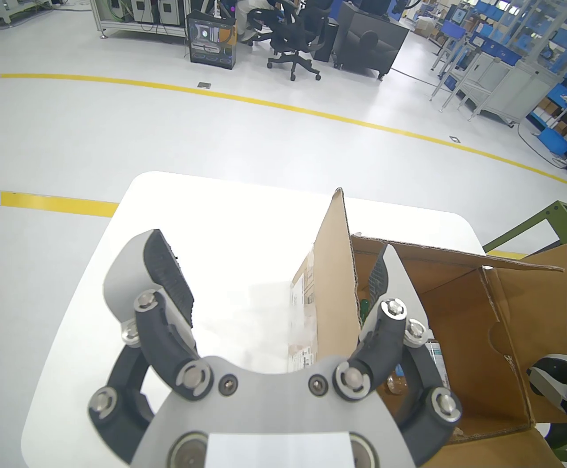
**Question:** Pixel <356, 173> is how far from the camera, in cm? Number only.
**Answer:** 153

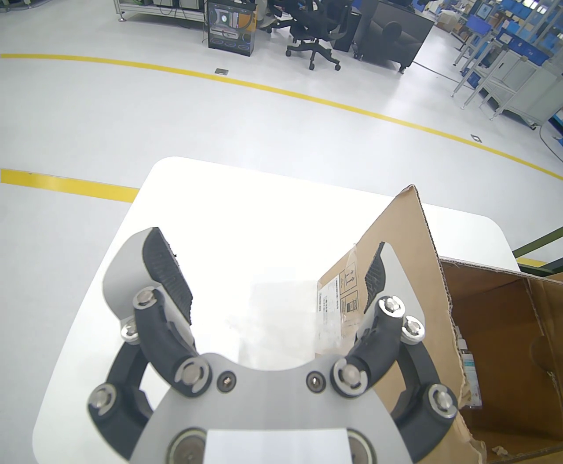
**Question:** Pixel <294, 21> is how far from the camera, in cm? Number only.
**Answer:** 222

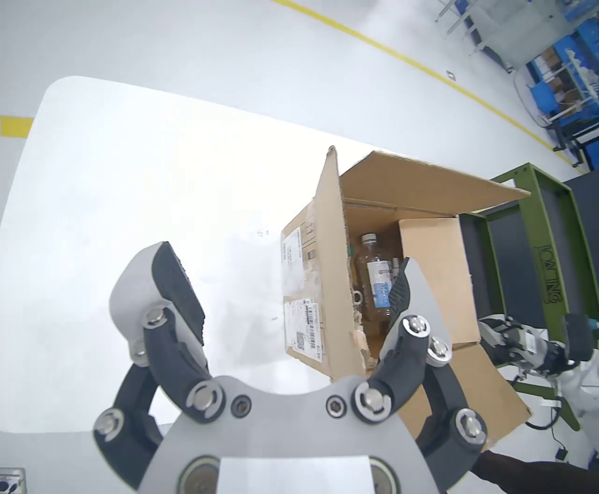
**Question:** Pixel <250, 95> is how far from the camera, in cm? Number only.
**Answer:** 123

